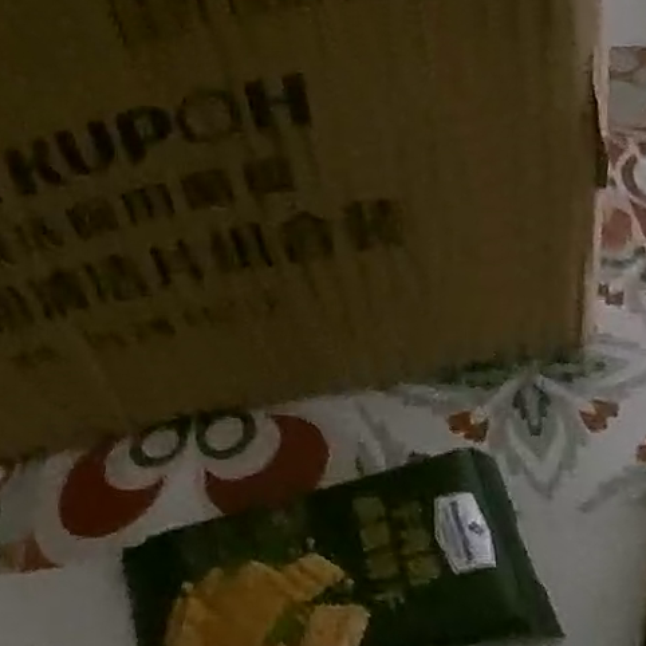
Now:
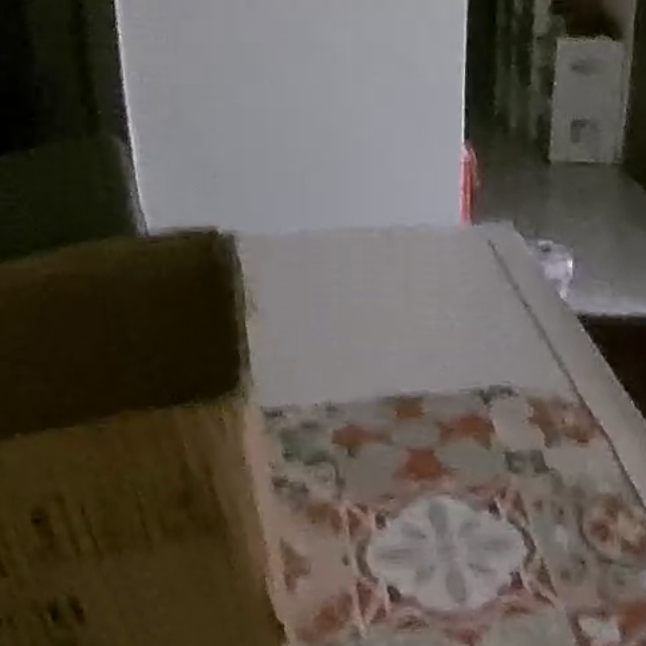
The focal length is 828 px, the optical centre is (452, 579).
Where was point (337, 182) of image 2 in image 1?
out of view
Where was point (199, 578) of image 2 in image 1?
[499, 49]
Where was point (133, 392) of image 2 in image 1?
out of view
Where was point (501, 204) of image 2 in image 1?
out of view
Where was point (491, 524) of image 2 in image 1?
out of view
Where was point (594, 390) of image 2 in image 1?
out of view
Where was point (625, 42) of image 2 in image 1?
out of view
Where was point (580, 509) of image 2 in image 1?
out of view
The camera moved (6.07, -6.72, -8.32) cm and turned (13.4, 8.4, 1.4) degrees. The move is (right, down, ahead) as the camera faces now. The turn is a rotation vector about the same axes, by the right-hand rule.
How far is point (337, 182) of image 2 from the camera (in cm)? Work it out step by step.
In image 1: out of view, so can't triangulate
Depth by eye ≈ 134.8 cm
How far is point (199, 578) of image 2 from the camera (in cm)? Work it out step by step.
In image 1: (499, 49)
Lens distortion: too large to triangulate
Depth by eye ≈ 23.8 cm
